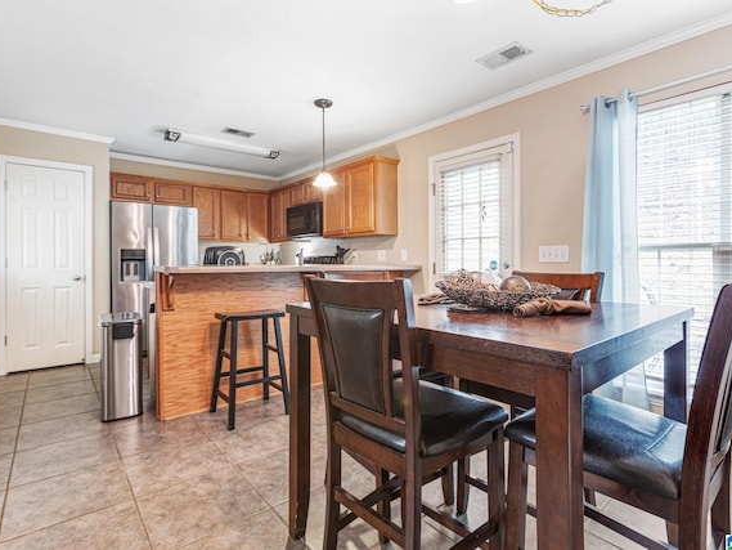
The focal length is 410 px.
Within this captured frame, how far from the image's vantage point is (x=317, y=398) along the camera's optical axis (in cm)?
318

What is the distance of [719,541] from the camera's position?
1.36m

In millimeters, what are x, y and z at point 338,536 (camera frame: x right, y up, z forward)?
(-107, -1021, 1595)

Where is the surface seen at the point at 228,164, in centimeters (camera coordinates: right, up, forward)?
(-186, 150, 546)

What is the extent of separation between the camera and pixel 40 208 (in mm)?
3942

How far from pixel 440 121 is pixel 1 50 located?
3.31 metres

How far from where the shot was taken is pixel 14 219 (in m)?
3.80

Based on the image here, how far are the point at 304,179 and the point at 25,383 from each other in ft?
11.9

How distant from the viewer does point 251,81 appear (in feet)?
10.00

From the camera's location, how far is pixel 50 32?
2.36 metres

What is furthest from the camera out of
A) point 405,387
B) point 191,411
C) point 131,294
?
point 131,294

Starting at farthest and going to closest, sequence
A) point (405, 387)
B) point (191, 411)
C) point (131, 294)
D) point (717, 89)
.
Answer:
point (131, 294)
point (191, 411)
point (717, 89)
point (405, 387)

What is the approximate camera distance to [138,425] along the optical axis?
2633 millimetres

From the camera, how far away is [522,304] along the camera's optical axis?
4.33ft

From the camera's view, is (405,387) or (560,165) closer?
(405,387)

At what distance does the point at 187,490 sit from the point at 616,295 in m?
2.67

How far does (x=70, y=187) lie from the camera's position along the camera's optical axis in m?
4.08

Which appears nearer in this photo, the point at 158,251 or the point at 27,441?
the point at 27,441

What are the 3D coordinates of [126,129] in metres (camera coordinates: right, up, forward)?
(-2.40, 1.46, 4.02)

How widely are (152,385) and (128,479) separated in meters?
1.58

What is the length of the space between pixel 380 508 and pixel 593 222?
7.20ft

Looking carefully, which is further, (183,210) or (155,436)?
(183,210)

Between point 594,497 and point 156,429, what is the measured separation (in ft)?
8.07
